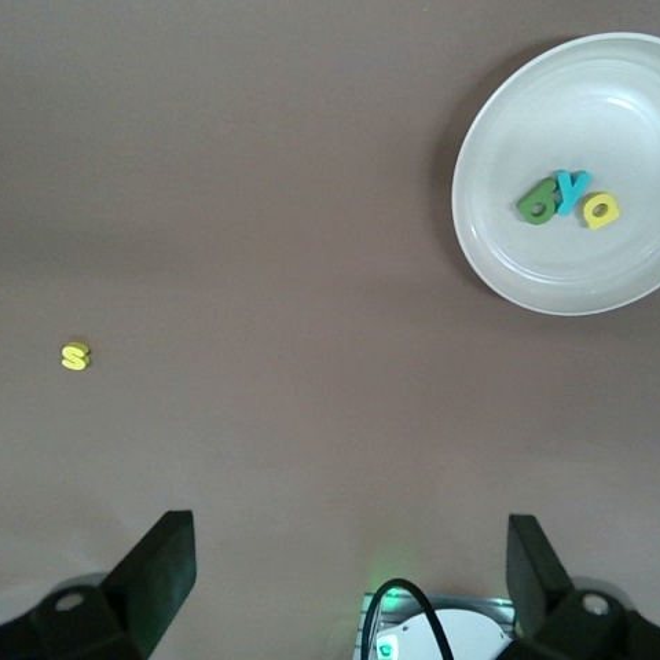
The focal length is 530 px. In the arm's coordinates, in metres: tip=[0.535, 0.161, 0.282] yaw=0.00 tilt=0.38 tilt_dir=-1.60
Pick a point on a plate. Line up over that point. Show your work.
Plate: pixel (624, 109)
Going straight down, the gripper lands at: (376, 232)
Error right in the picture ≈ 0.175 m
Error up in the picture ≈ 0.089 m
Picture right, in the arm's axes = (cos(yaw), sin(yaw)) = (cos(0.00), sin(0.00)) = (1.000, 0.000)
Picture up, in the arm's axes = (-sin(yaw), cos(yaw)) = (0.000, 1.000)
Move = error right * picture right + error up * picture up = 0.175 * (1.000, 0.000) + 0.089 * (0.000, 1.000) = (0.175, 0.089) m
New position = tip + move = (0.535, 0.161) + (0.175, 0.089) = (0.710, 0.250) m
Length of the move = sqrt(0.175^2 + 0.089^2) = 0.196 m
Lined up before moving (within 0.02 m)? 0.196 >= 0.02, so no
